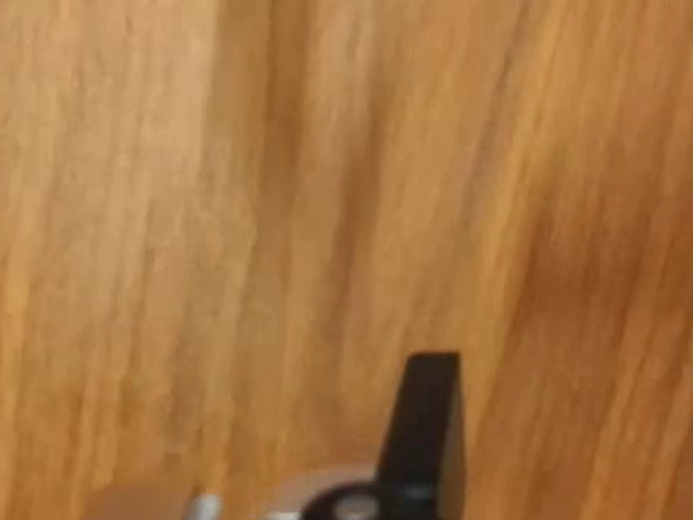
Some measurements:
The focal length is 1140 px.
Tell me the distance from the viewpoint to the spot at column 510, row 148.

8.1 inches

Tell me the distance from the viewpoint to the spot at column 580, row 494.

8.4 inches

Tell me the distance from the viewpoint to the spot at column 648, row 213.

7.9 inches

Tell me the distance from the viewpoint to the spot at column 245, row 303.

8.7 inches

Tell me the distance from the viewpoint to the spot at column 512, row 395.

8.4 inches

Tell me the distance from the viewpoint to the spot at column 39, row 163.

8.9 inches

